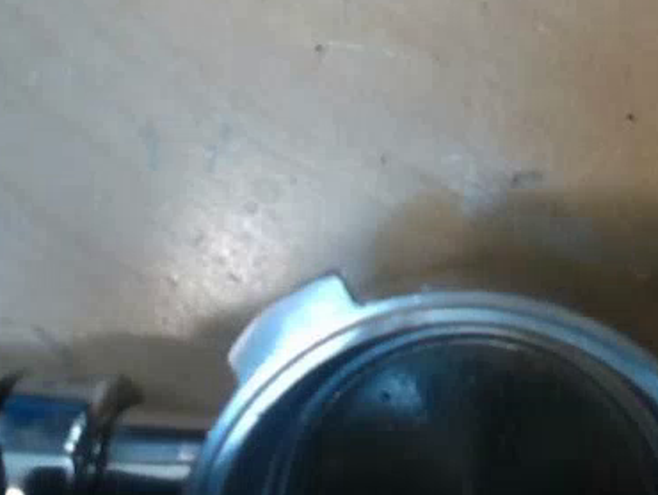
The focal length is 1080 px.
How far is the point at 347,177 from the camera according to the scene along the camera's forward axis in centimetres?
14.2

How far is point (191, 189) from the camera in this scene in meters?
0.148

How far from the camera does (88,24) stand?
149mm

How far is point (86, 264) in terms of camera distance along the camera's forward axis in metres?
0.154

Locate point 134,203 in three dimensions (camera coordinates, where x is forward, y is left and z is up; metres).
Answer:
(0.150, 0.026, 0.006)

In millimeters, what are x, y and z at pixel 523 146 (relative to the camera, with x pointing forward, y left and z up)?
(135, -24, 13)

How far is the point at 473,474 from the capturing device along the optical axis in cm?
11.7

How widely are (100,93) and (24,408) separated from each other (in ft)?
0.140

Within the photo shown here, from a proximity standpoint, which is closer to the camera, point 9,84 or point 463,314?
point 463,314

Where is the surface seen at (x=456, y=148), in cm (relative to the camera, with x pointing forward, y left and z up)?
(13.7, -1.6, 1.3)

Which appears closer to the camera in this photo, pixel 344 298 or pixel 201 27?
pixel 344 298

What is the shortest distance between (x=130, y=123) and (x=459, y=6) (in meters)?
0.047

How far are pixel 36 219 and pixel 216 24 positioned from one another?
3.8cm

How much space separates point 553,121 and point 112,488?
7.1cm

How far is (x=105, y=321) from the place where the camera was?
0.505 ft

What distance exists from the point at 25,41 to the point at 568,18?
73 mm

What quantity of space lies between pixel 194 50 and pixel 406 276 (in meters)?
0.041

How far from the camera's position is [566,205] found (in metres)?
0.135

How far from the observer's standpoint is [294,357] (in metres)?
0.107

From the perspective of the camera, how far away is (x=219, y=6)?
144 mm

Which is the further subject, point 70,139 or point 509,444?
point 70,139
